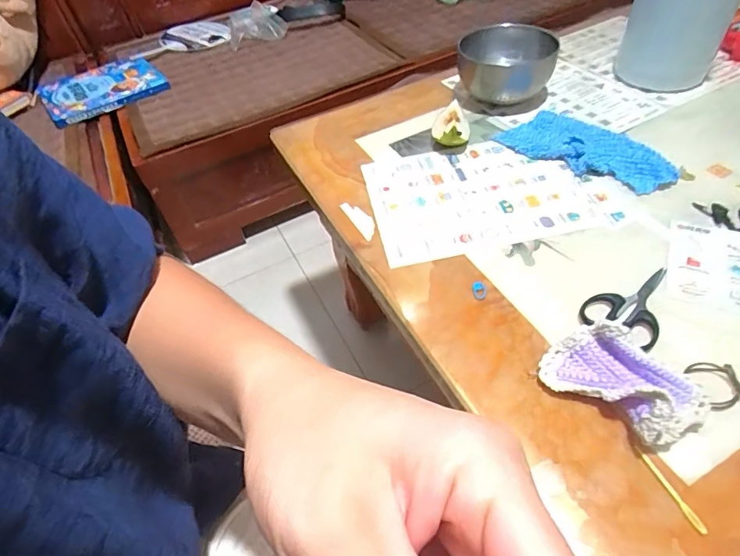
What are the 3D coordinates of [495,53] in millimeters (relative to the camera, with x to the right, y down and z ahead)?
(214, -382, 775)

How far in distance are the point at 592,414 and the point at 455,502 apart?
13.37 inches

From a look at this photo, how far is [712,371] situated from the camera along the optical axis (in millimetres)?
406

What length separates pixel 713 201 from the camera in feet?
1.802

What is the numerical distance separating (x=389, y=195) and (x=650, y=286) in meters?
0.324

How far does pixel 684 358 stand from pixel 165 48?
4.953 feet

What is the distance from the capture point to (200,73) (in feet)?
4.170

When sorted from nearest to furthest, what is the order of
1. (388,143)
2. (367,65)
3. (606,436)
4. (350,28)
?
(606,436), (388,143), (367,65), (350,28)

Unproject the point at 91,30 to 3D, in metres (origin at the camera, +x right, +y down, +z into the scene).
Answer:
(-0.844, -0.752, 1.379)

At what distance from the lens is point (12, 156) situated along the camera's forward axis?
0.652ft

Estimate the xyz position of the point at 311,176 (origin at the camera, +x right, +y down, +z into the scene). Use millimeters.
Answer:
(-84, -145, 654)

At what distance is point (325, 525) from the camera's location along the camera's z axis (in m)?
0.111

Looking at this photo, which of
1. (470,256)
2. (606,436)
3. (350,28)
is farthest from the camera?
(350,28)

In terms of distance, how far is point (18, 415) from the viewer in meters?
0.197

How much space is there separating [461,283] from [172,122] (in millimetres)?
923

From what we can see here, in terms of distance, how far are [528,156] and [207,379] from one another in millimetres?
569

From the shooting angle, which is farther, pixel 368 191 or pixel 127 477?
pixel 368 191

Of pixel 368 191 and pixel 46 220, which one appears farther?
pixel 368 191

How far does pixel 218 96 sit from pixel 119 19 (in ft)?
1.848

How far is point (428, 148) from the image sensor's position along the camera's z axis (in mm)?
671

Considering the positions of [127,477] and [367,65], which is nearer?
[127,477]

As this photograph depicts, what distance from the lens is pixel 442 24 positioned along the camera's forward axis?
1369mm

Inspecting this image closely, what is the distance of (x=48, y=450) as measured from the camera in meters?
0.209
